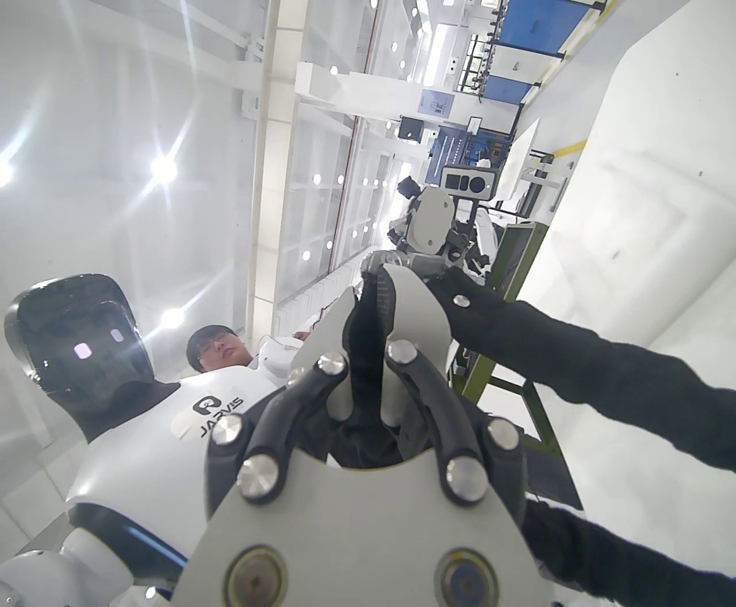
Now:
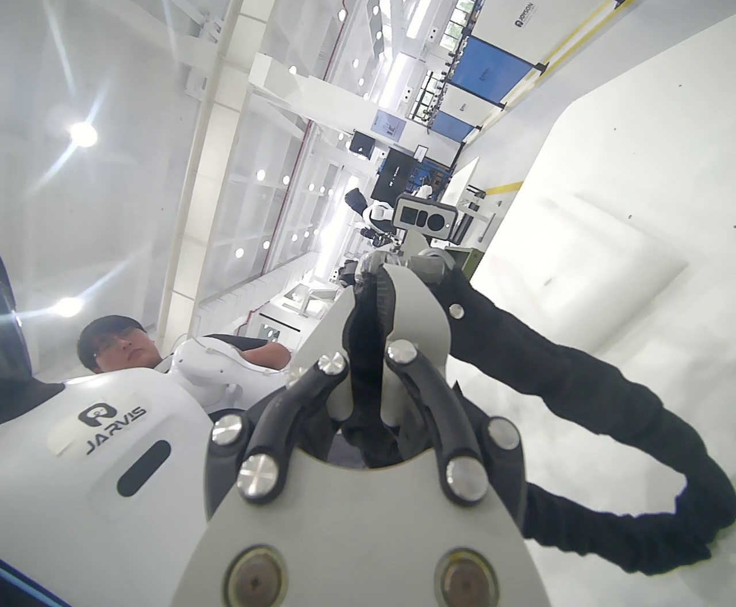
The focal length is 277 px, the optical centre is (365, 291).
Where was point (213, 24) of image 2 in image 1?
[255, 44]
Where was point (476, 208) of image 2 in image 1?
[544, 175]
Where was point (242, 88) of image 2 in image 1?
[290, 100]
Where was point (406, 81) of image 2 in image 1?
[450, 52]
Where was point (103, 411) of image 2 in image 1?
[211, 402]
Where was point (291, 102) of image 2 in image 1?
[336, 102]
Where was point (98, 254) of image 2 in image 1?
[191, 272]
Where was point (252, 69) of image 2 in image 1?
[296, 79]
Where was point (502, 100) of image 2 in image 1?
[561, 49]
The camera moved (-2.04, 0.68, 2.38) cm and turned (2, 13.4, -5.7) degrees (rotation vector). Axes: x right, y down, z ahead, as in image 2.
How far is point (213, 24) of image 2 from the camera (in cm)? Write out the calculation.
Same point in image 1: (255, 44)
Lens distortion: too large to triangulate
Depth ≈ 316.6 cm
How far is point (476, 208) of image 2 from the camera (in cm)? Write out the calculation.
Same point in image 1: (544, 175)
Lens distortion: small
With the camera's turn undone = (544, 175) rotated by (-2, -13.4, 5.7) degrees = (470, 211)
Disparity in x = 470 - 476 = -6 px, too small to triangulate
Depth ≈ 305.3 cm
